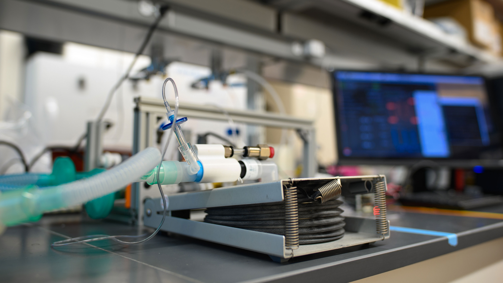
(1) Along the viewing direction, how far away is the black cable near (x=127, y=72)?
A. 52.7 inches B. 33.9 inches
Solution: B
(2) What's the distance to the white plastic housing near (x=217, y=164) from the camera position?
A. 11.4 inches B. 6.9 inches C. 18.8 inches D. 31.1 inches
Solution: C
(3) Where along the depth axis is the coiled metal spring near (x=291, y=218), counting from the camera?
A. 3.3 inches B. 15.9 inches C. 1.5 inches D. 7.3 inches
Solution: B
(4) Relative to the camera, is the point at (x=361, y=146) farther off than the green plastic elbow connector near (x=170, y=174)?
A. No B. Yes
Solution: B
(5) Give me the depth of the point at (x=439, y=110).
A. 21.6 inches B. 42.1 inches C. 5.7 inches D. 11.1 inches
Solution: B
